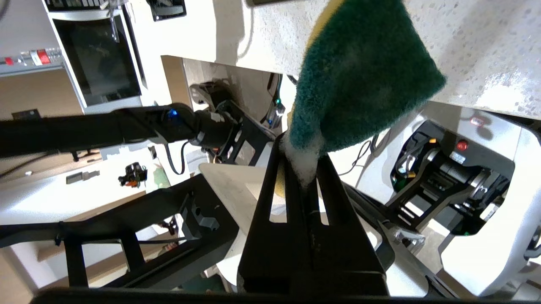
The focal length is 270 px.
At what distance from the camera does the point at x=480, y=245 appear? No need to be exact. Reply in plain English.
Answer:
In this image, the depth of the point at x=480, y=245 is roughly 84cm.
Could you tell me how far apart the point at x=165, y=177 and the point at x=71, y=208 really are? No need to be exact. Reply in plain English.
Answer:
A straight line from the point at x=165, y=177 to the point at x=71, y=208 would be 206cm long.
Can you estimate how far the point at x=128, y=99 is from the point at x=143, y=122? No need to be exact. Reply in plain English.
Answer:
Straight-line distance, the point at x=143, y=122 to the point at x=128, y=99: 96cm.
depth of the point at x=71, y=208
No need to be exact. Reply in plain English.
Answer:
From where the picture was taken, the point at x=71, y=208 is about 296cm away.
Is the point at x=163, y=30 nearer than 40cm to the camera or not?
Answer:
no
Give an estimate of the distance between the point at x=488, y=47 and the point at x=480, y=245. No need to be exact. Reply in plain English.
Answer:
The direct distance between the point at x=488, y=47 and the point at x=480, y=245 works out to 89cm.
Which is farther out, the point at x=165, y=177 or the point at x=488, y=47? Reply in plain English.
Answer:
Seen from the camera, of the point at x=165, y=177 and the point at x=488, y=47 the further one is the point at x=165, y=177.
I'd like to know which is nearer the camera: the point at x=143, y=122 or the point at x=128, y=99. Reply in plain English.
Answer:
In this photo, of the point at x=143, y=122 and the point at x=128, y=99, the one closer to the camera is the point at x=143, y=122.
